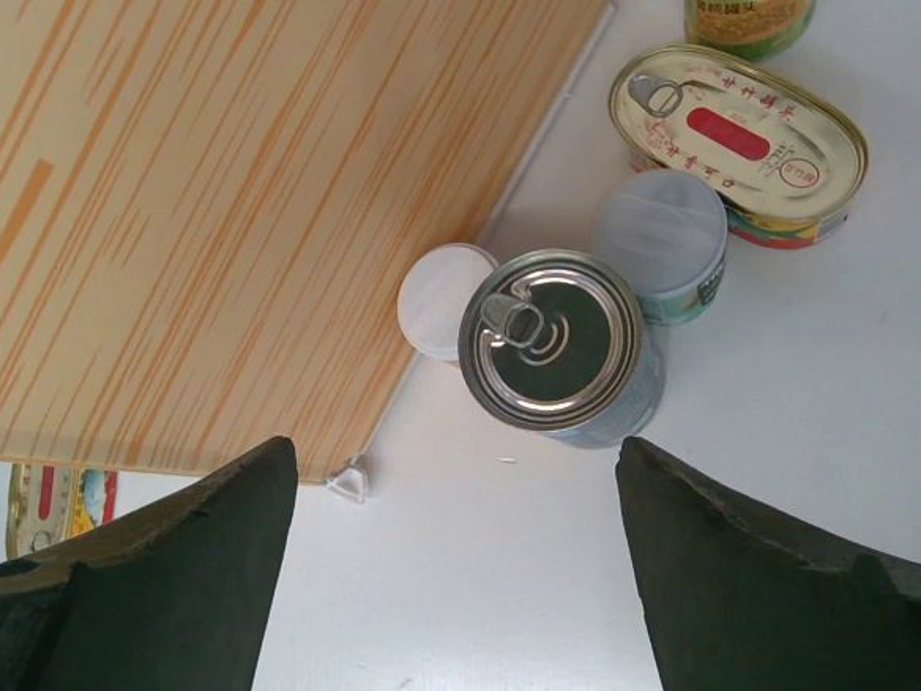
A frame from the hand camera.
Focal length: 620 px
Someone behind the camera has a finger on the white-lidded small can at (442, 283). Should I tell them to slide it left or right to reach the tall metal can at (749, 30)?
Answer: right
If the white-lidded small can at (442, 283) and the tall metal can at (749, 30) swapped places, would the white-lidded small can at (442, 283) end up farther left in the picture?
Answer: no
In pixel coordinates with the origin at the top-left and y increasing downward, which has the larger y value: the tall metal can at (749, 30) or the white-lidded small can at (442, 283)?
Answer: the white-lidded small can
